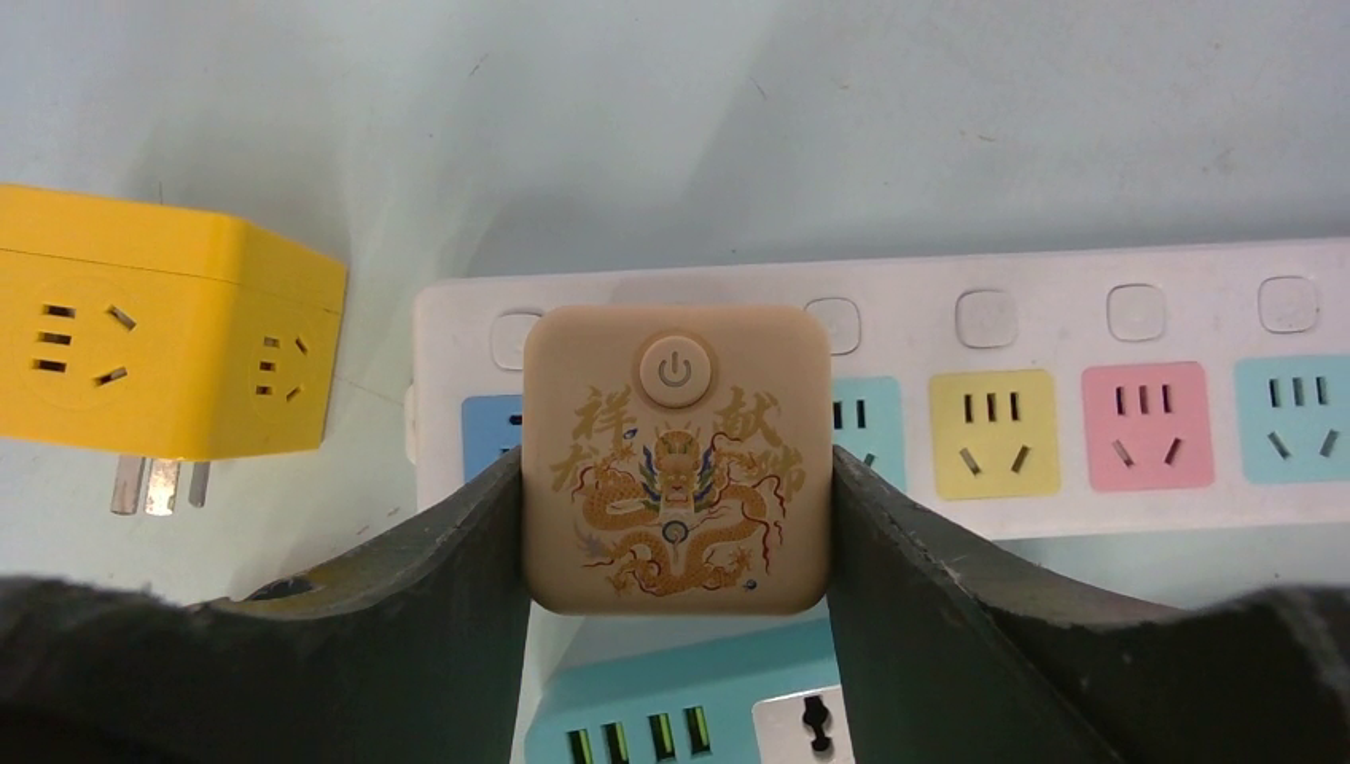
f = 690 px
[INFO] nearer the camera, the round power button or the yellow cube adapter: The round power button.
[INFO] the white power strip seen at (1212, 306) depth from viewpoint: 0.186 m.
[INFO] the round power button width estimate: 0.013 m.
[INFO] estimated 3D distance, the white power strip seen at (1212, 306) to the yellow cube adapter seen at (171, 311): 0.264 m.
